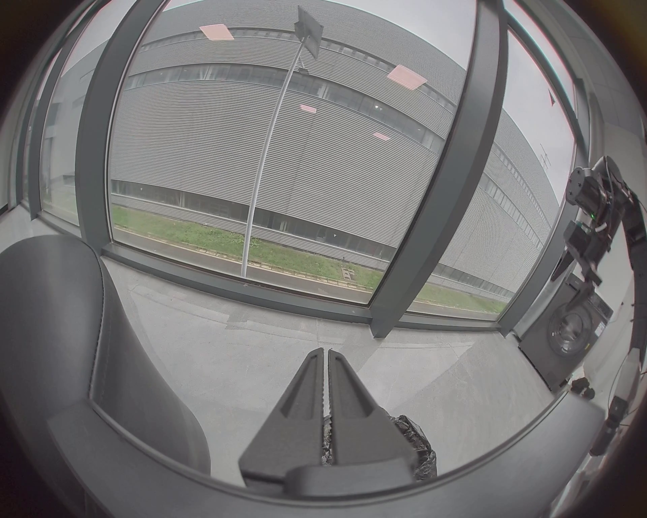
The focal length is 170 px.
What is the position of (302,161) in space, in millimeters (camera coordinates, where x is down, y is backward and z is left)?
(-338, -547, 76)

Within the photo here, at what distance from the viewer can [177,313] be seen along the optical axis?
50.7 centimetres

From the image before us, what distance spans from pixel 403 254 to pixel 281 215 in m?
0.507

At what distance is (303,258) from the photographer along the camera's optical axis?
0.706m

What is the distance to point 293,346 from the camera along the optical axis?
58.7 cm

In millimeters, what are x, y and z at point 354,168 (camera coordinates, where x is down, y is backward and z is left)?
(-317, -556, -104)

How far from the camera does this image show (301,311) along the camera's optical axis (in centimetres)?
72.4

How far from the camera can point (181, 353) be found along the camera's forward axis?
40.5 centimetres

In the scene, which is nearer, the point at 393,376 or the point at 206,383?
the point at 206,383

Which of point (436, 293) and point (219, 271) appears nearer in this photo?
point (219, 271)

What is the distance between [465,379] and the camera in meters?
0.606

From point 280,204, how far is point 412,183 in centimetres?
50.3

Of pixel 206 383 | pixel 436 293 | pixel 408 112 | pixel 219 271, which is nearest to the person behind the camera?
pixel 206 383

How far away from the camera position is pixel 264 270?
0.717m

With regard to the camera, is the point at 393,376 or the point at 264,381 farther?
the point at 393,376

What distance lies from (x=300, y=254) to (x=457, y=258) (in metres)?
0.792

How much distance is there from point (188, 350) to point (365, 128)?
3.004 ft

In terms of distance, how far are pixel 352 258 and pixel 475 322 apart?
1.162 metres

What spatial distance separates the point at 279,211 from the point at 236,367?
0.537 meters

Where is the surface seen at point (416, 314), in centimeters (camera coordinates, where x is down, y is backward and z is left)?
(30.8, -89.9, -52.3)

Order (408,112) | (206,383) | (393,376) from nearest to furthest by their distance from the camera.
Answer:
1. (206,383)
2. (408,112)
3. (393,376)

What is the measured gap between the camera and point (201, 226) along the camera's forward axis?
1.952 ft

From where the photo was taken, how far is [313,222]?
63.7 cm
